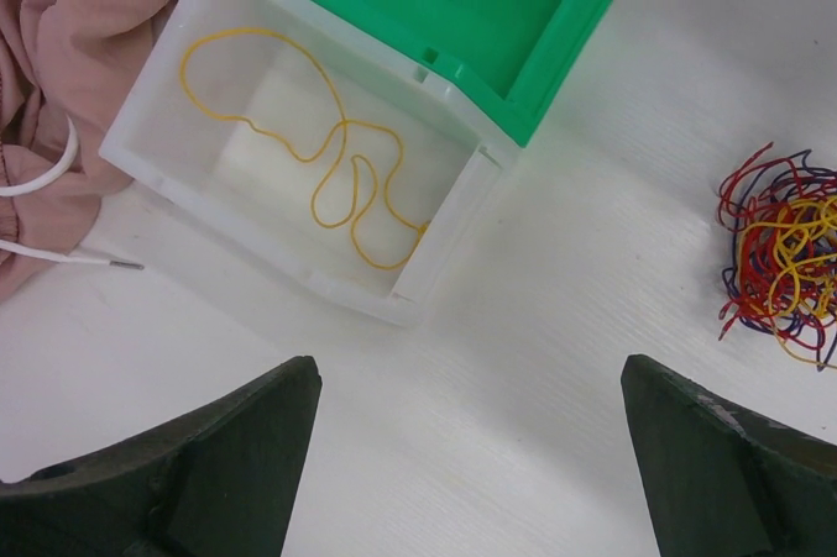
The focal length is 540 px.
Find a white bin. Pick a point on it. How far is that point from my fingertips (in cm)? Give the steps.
Where the fingertips would meet: at (468, 365), depth ≈ 14.9 cm
White bin: at (221, 169), depth ≈ 34.0 cm
Ahead = object depth - fingertip depth = 34.0 - 14.9 = 19.1 cm
Right of the fingertips ≈ -16.1 cm
Down from the fingertips ≈ -10.1 cm
Total distance = √(ahead² + right² + down²) = √(19.1² + (-16.1)² + (-10.1)²) = 26.9 cm
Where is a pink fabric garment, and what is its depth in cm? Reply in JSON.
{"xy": [57, 71], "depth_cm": 28.1}
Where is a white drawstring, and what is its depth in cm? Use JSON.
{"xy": [14, 190], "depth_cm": 29.5}
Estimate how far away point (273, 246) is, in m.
0.266
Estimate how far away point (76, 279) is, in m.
0.352
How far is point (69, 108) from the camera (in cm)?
29.0
